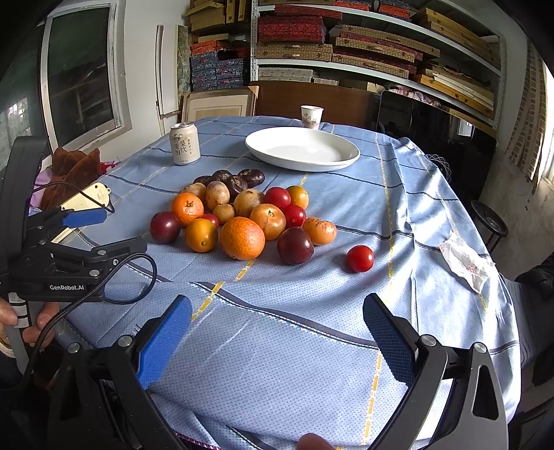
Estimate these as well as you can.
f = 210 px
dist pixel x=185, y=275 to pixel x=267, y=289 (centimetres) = 8.6
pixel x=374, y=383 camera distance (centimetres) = 12.7
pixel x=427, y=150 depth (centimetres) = 108.4
